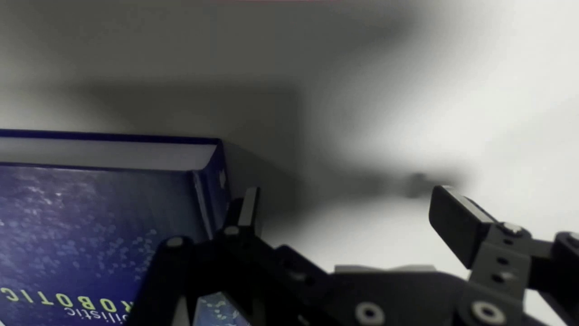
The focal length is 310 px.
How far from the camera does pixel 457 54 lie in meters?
0.132

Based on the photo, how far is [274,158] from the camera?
6.84 inches

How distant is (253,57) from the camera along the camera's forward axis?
0.476 ft

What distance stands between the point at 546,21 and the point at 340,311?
13.7 cm

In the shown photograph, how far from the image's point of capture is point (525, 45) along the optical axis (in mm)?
127

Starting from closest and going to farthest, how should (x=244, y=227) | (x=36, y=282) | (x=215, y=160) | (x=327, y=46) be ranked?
(x=244, y=227), (x=327, y=46), (x=215, y=160), (x=36, y=282)

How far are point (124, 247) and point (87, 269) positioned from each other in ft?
0.137

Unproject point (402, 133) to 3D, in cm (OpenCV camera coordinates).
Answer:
(5.9, -1.4, 15.5)

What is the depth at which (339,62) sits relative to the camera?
141mm

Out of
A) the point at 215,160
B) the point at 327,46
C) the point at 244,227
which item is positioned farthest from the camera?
the point at 215,160

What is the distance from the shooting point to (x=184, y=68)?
15.3 cm

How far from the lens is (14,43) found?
159 millimetres

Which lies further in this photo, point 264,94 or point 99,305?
point 99,305

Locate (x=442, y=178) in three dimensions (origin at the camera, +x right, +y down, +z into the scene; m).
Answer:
(0.084, 0.009, 0.165)

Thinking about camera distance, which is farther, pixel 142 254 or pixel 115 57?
pixel 142 254

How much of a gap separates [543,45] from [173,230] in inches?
7.46

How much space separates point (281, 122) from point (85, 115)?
113 mm

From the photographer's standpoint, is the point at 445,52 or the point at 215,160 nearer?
the point at 445,52

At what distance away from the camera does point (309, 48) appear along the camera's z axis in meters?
0.140

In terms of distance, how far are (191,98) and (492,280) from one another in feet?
0.477

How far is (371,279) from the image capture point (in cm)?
8.8

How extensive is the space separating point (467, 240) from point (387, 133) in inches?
2.34

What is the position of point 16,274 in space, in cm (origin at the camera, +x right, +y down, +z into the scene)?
(-18.4, 7.6, 21.3)
